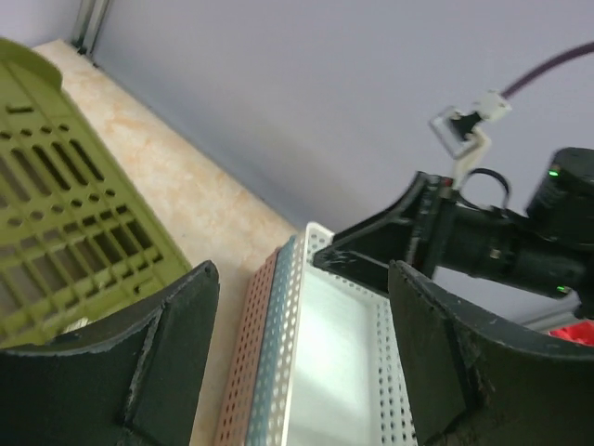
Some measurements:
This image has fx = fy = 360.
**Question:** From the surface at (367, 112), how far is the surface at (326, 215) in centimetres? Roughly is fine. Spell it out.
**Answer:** twenty-three centimetres

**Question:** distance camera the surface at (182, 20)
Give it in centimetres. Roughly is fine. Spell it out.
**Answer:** fifty-seven centimetres

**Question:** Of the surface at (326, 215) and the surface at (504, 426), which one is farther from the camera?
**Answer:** the surface at (326, 215)

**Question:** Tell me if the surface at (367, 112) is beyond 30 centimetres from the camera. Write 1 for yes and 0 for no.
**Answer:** 1

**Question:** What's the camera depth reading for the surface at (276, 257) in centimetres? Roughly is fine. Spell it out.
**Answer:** fifty-two centimetres

